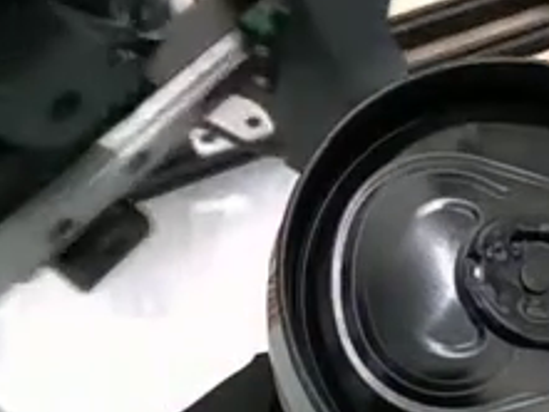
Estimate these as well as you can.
**Question:** For this image, is the camera closer to the lid near (445, 299) or not, when compared with the surface at (113, 33)?
a: No
b: Yes
**Answer:** b

**Question:** Tell me the depth offset from the surface at (376, 165) to the surface at (63, 299).
a: 54.9 cm
b: 38.7 cm
**Answer:** b

**Question:** which of the surface at (336, 222) and the surface at (142, 98) does the camera see from farther away
a: the surface at (142, 98)
b: the surface at (336, 222)
**Answer:** a

**Question:** Camera-to-surface at (331, 197) range?
a: 8.7 cm
b: 4.2 cm
c: 18.0 cm
**Answer:** a

**Question:** What distance separates the surface at (381, 343) from the camera?
a: 14.6 cm
b: 4.5 cm
c: 8.1 cm
**Answer:** c

**Question:** Between the surface at (336, 222) and the lid near (445, 299), what's the distance (cm)?
**Answer:** 1.4 cm

